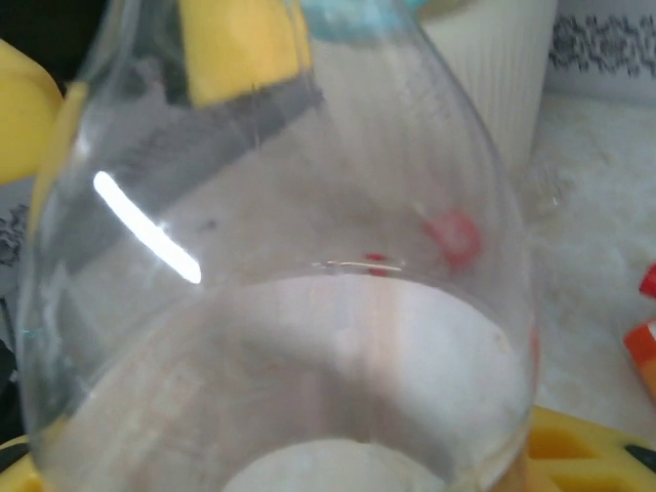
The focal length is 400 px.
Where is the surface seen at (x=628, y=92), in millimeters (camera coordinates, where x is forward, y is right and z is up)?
(530, 399, 209)

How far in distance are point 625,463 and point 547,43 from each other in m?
0.432

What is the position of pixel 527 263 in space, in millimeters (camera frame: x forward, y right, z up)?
(406, 201, -14)

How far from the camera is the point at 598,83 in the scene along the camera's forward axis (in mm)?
550

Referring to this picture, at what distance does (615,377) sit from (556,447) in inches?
12.39

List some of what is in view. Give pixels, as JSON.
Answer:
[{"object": "bottle", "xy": [278, 309]}]

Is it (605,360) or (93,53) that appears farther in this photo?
(605,360)

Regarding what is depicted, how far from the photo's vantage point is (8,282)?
2.081 ft

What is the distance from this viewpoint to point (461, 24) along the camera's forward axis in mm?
311

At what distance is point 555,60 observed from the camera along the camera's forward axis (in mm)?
573

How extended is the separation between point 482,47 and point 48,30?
1.015 ft

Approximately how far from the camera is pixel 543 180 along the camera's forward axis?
47.8 cm

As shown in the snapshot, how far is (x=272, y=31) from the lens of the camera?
13.4 cm

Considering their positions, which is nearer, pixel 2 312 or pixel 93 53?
pixel 93 53

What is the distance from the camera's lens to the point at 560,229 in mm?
427

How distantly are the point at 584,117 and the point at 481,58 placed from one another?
0.298 m

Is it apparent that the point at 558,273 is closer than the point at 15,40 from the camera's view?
No

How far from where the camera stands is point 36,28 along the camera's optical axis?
0.133 m
